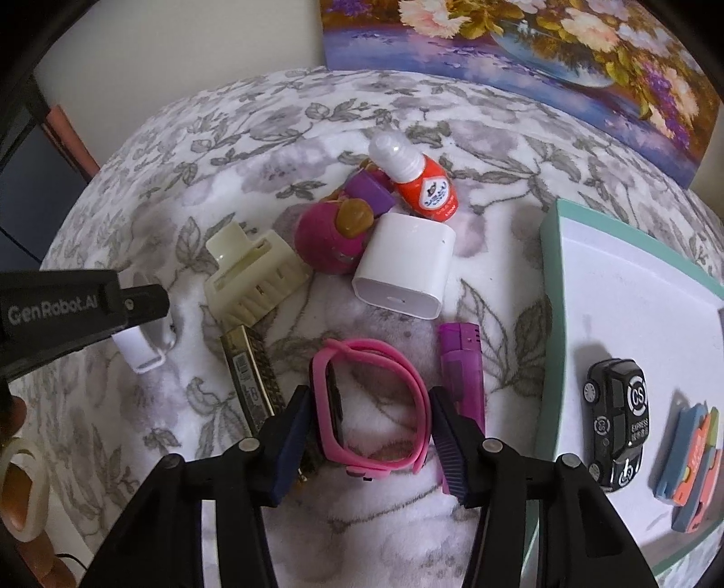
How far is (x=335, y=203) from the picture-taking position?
128mm

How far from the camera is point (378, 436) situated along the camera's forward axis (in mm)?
121

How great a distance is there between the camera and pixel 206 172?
213mm

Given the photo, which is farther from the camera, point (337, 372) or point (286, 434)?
point (337, 372)

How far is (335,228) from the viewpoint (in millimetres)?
125

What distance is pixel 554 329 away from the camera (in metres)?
0.110

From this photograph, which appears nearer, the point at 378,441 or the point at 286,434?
the point at 286,434

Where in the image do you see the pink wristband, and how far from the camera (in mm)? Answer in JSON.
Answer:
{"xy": [371, 407], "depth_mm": 126}

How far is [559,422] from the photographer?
0.086 metres

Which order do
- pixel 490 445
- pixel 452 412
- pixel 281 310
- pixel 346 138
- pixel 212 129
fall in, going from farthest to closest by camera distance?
pixel 212 129 > pixel 346 138 > pixel 281 310 > pixel 452 412 > pixel 490 445

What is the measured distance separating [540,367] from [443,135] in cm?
19.0

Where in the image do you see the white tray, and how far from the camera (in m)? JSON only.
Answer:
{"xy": [550, 290], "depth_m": 0.122}

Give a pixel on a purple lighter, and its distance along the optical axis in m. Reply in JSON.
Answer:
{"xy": [462, 376], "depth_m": 0.118}

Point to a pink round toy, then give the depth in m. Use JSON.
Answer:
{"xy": [328, 240], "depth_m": 0.126}

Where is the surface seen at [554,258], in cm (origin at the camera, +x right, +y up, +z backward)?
(9.7, 3.1, -11.8)

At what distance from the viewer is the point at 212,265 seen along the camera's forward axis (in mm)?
167

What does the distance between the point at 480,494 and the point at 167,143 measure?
1.618ft

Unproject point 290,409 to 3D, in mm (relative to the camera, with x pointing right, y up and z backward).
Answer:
(-28, -33, -95)

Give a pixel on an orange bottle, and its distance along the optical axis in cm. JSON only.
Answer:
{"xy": [421, 183], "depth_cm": 12.1}

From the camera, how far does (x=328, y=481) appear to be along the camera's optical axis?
4.53 inches

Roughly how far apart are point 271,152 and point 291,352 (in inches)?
6.46

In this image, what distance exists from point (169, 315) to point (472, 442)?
0.553 ft
